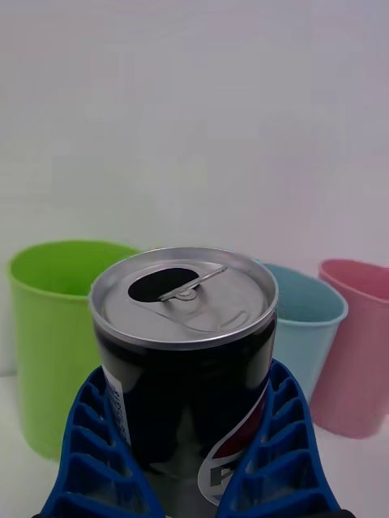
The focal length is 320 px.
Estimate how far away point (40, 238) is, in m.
0.429
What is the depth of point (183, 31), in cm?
40.0
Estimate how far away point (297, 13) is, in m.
0.440
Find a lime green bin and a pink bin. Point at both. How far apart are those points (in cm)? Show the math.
Lime green bin: at (54, 342), depth ≈ 30.9 cm
Pink bin: at (352, 389), depth ≈ 43.5 cm
Offset in the image plane ≈ 36.8 cm
Depth offset = 43.5 − 30.9 = 12.6 cm
Straight-line distance = √(offset in the image plane² + depth offset²) = √(36.8² + 12.6²) = 38.9 cm
